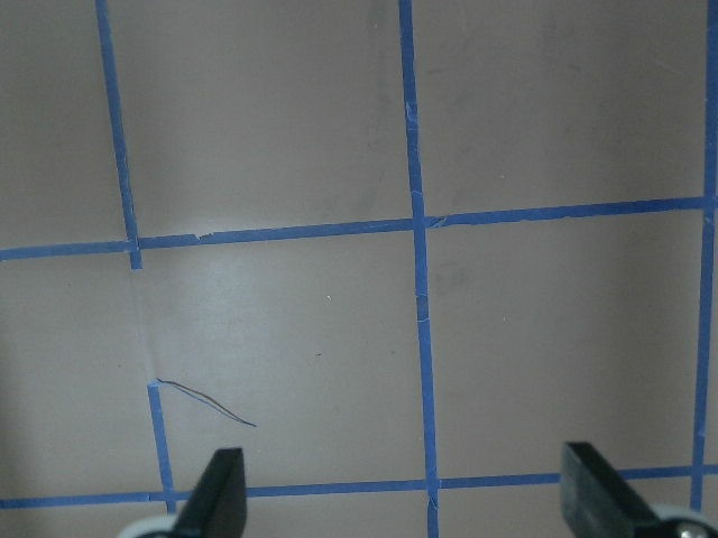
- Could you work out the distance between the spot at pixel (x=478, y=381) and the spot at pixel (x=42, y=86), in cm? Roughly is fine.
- The Euclidean distance from the spot at pixel (x=478, y=381) to the spot at pixel (x=42, y=86) measures 44 centimetres.
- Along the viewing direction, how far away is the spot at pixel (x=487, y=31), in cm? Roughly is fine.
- The spot at pixel (x=487, y=31) has a depth from the camera of 41 centimetres.
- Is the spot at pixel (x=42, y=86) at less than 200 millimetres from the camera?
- no
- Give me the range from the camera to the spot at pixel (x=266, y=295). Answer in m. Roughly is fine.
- Looking through the camera, the spot at pixel (x=266, y=295) is about 0.45 metres away.
